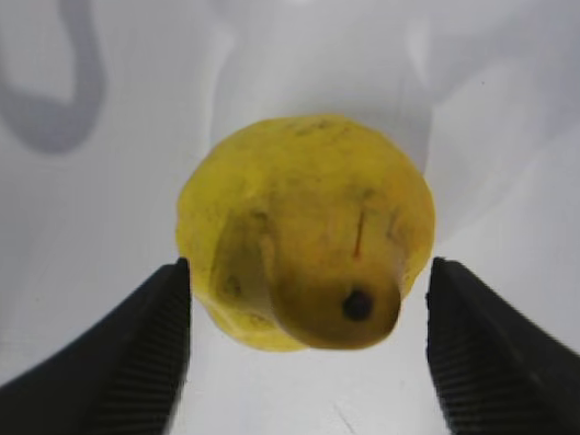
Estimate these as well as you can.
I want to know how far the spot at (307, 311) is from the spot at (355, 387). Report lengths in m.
0.102
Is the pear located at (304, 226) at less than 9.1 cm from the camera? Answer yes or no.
no
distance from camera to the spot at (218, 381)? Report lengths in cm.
21.5
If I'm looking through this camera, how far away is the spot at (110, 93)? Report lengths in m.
0.202
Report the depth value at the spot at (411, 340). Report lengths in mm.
197
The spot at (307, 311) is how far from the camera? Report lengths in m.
0.115
